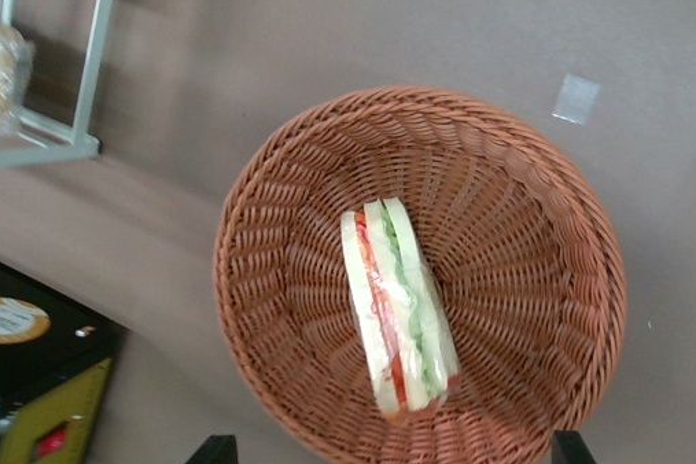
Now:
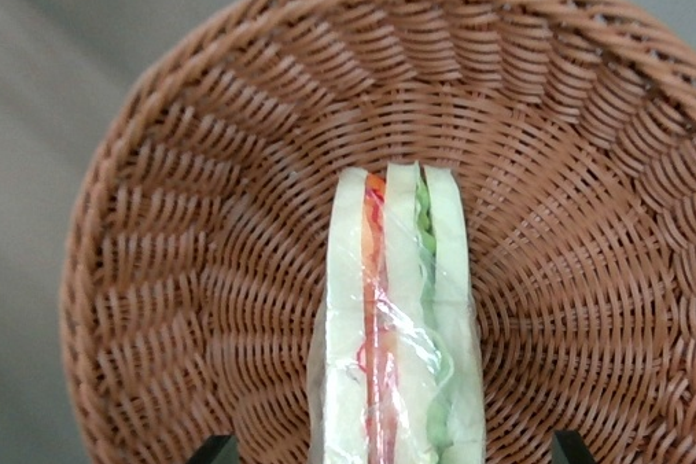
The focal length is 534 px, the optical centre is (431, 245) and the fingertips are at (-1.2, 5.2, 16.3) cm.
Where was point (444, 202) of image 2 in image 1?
[398, 217]
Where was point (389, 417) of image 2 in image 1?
[391, 330]
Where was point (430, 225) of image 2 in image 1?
[394, 231]
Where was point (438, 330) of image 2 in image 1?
[407, 284]
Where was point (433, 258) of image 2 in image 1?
[397, 249]
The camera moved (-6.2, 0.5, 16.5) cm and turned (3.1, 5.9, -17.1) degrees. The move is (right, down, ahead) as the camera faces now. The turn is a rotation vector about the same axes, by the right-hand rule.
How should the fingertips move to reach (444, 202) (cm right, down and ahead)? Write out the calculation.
Match in image 1: (398, 217)
Lens distortion: small
With the camera's turn undone = (398, 217) rotated by (-3.1, -5.9, 17.1) degrees = (349, 229)
Disparity in x = 349 - 444 = -95 px
Pixels from centre = 349 - 431 = -82 px
Depth = (focal length * move right - pixels from centre * move ahead) / disparity = (534 * (-6.2) - (-82) * 16.5) / (-95) = (-3310.8 - (-1353)) / (-95) = -1957.8 / (-95) = 20.6 cm
Right of the camera = (x - centre x) * depth / focal length = (444 - 431) * 20.6 / 534 = 0.5 cm
Down from the camera = (y - centre y) * depth / focal length = (202 - 245) * 20.6 / 534 = -1.7 cm
Offset = (right, down, depth) - fingertips = (0.5, -1.7, 20.6) - (-1.2, 5.2, 16.3) = (1.7, -6.9, 4.3) cm
Between the fingers? no
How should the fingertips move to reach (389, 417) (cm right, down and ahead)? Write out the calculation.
Match in image 1: (391, 330)
Lens distortion: small
With the camera's turn undone = (391, 330) rotated by (-3.1, -5.9, 17.1) degrees = (307, 337)
Disparity in x = 307 - 389 = -82 px
Pixels from centre = 307 - 431 = -124 px
Depth = (focal length * move right - pixels from centre * move ahead) / disparity = (534 * (-6.2) - (-124) * 16.5) / (-82) = (-3310.8 - (-2046)) / (-82) = -1264.8 / (-82) = 15.4 cm
Right of the camera = (x - centre x) * depth / focal length = (389 - 431) * 15.4 / 534 = -1.2 cm
Down from the camera = (y - centre y) * depth / focal length = (417 - 245) * 15.4 / 534 = 5.0 cm
Offset = (right, down, depth) - fingertips = (-1.2, 5.0, 15.4) - (-1.2, 5.2, 16.3) = (0.0, -0.2, -0.9) cm
Between the fingers? yes
